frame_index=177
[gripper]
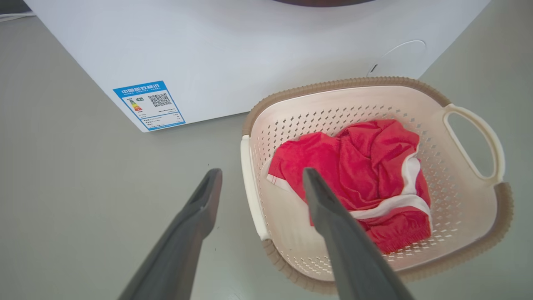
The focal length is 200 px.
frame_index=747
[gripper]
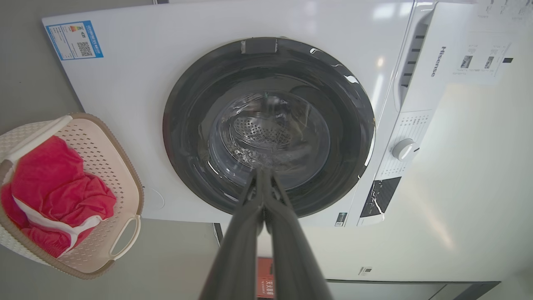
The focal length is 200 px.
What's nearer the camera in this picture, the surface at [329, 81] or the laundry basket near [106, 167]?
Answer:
The surface at [329, 81] is in front.
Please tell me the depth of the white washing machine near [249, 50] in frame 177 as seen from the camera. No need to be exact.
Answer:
That's 258 mm.
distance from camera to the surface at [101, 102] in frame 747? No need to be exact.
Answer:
Somewhere near 471 mm.
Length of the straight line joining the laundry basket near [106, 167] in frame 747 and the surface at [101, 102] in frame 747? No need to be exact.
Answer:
Straight line: 154 mm.
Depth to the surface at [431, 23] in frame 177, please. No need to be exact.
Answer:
Depth: 282 mm.
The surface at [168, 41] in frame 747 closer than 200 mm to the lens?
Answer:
no
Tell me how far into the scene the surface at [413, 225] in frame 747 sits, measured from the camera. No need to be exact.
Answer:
I'd say 725 mm.
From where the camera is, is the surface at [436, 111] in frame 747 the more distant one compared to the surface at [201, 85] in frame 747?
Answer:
yes
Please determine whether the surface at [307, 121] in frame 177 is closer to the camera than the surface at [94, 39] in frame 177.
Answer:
no
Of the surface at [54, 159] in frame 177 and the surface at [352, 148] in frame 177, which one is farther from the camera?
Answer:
I think the surface at [54, 159] in frame 177.
